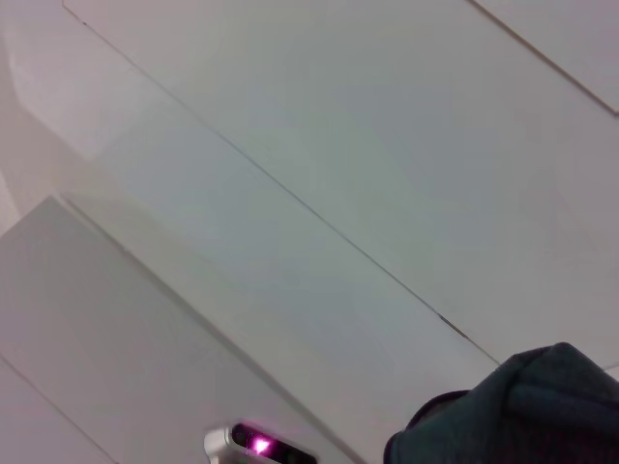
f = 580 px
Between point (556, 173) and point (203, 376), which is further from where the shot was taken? Looks like point (203, 376).
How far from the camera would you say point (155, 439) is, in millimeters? It's roughly 1003 mm from the lens.
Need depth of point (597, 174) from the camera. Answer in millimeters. It's roughly 456 mm from the lens.
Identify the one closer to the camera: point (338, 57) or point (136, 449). It looks like point (338, 57) is nearer.
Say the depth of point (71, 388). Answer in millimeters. Point (71, 388) sits about 1016 mm away.
